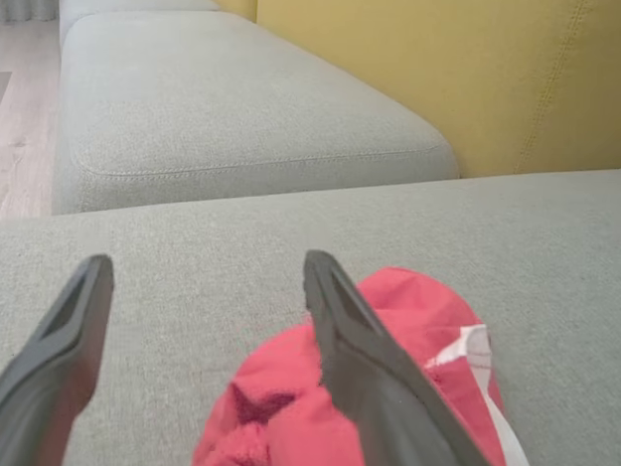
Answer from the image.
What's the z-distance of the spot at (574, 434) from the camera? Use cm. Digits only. 26.7
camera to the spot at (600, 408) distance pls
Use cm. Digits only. 28.3
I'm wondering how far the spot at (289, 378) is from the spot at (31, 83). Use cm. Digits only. 214.8
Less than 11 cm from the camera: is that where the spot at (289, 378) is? No.
